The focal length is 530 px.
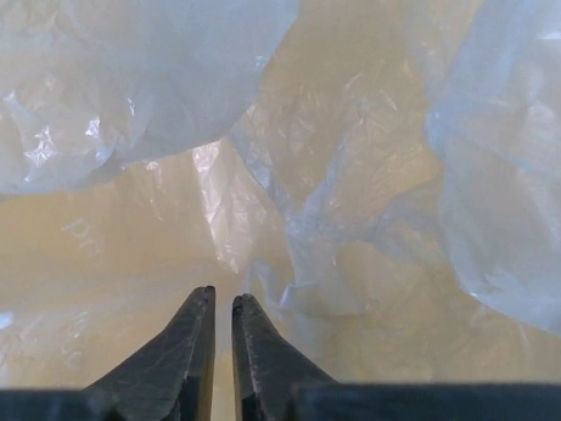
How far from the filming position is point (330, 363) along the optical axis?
0.275m

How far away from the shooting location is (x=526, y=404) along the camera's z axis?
35 millimetres

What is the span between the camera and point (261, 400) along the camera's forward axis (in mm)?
72

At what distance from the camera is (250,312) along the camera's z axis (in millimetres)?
122

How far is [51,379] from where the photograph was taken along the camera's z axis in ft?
0.558

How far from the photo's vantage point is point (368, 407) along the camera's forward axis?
0.034m

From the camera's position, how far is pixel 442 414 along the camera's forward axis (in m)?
0.034

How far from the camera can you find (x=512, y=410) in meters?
0.034
